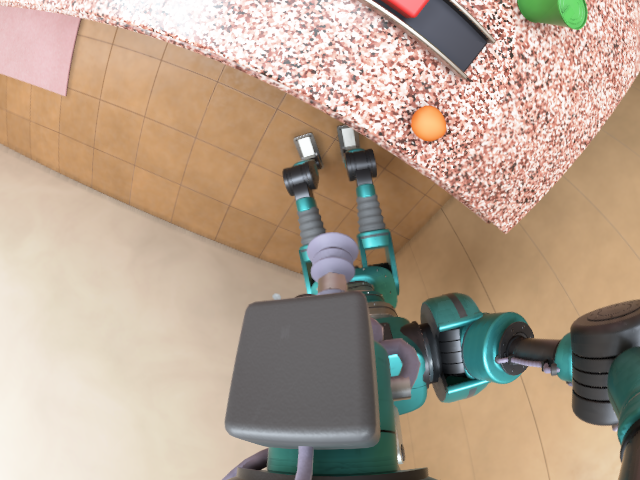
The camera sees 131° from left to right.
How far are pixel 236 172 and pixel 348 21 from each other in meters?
1.163

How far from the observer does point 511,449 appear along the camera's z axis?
2.073 feet

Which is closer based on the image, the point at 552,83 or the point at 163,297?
the point at 552,83

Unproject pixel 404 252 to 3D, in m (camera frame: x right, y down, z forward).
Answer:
(0.525, 0.078, 1.687)

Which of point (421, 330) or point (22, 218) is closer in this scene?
point (421, 330)

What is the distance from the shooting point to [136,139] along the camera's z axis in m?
1.162

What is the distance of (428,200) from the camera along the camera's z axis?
1488 millimetres

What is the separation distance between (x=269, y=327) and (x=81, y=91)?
1.690 m

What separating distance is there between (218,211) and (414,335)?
1.345 m

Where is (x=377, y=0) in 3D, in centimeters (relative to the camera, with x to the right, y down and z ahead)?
(7.0, -29.0, 24.7)

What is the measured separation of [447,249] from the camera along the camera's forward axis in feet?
4.493

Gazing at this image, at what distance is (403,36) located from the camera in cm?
28.4

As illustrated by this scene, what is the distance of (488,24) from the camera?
0.257 metres

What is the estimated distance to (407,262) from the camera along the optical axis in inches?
64.01

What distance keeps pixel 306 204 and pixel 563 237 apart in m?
0.987

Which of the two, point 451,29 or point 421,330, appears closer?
point 451,29

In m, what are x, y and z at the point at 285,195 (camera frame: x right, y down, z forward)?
(-0.181, -0.233, 1.447)

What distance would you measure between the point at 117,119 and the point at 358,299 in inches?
62.13

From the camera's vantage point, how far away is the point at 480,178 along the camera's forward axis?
0.430 m

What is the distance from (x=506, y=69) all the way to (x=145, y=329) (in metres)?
1.464

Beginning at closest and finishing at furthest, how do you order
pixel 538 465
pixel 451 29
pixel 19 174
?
pixel 451 29
pixel 538 465
pixel 19 174

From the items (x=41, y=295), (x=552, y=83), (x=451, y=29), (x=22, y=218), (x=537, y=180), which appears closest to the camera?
(x=451, y=29)

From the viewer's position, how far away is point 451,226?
4.590 feet
